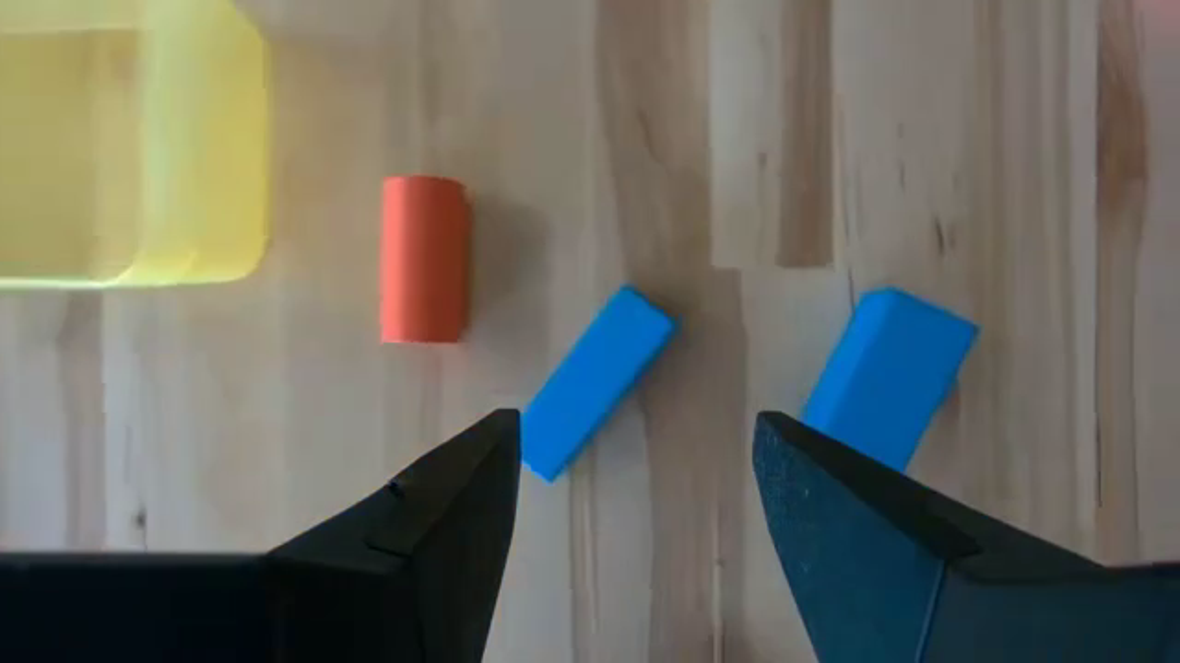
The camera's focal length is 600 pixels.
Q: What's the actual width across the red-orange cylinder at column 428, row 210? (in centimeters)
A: About 3.1 centimeters.
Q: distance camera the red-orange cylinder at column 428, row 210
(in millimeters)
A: About 210 millimeters.
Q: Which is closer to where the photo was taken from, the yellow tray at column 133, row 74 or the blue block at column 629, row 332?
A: The blue block.
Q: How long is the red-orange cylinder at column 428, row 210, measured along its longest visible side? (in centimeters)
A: About 5.8 centimeters.
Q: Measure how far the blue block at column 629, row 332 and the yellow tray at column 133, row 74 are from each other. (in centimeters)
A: About 24.2 centimeters.
